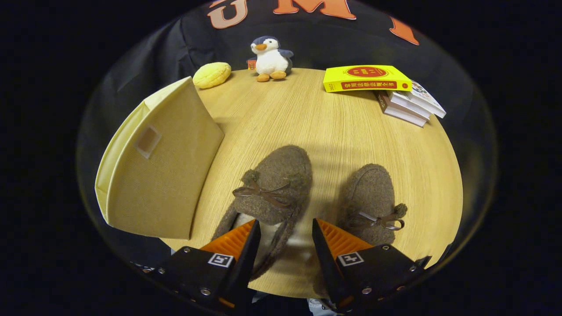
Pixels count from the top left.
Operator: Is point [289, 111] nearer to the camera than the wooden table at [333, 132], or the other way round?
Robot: The wooden table at [333, 132]
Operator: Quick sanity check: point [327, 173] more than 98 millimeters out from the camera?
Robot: Yes
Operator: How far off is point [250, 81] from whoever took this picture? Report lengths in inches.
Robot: 17.7 inches
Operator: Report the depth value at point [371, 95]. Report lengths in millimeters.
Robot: 354 millimeters
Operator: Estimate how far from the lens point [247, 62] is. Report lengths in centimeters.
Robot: 41.1 centimeters
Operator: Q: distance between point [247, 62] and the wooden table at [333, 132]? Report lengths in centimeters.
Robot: 47.1 centimeters
